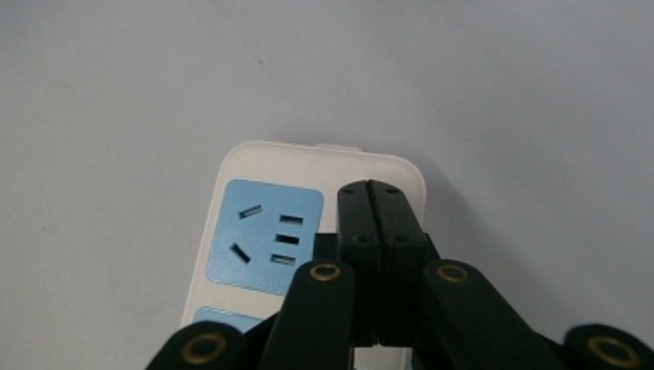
For this image, determine the depth of the point at (199, 317). I need it in inches. Round it. Write numbers in words.
Answer:
five inches
Does the camera see the point at (646, 64) from a shorter distance than the point at (99, 87)?
Answer:
yep
Which is at a greater distance from the camera, the point at (49, 57) or the point at (168, 165)?
Answer:
the point at (49, 57)
For the log: distance between the point at (646, 64) and the point at (184, 210)? I need it in inches. Round it. Write numbers in words.
Answer:
seven inches
